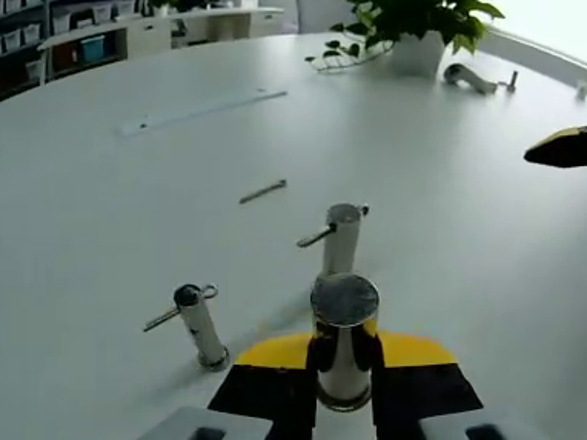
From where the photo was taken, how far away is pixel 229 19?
9.943 feet

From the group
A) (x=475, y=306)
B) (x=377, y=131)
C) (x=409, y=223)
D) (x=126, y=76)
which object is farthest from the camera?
(x=126, y=76)

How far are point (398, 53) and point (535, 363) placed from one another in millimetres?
793

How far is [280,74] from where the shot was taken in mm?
646

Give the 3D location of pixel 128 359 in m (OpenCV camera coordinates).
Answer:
(-0.105, 0.087, 0.171)

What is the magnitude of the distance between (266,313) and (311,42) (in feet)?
3.521

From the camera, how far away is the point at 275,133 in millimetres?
413

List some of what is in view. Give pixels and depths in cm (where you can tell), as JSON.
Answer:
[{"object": "bench", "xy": [57, 248]}, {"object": "upright metal pin", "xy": [346, 305], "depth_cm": 9.2}]

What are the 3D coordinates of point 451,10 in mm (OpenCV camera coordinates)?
(374, -516, 609)

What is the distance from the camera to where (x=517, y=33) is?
164.5 cm

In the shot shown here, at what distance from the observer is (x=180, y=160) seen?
0.351 meters

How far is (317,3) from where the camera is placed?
1407mm

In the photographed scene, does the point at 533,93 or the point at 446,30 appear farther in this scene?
the point at 533,93

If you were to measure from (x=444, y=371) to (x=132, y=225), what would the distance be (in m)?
0.265

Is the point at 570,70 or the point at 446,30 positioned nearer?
the point at 446,30

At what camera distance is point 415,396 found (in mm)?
67

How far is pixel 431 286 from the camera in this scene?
8.76 inches

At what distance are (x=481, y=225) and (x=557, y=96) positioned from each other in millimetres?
1111
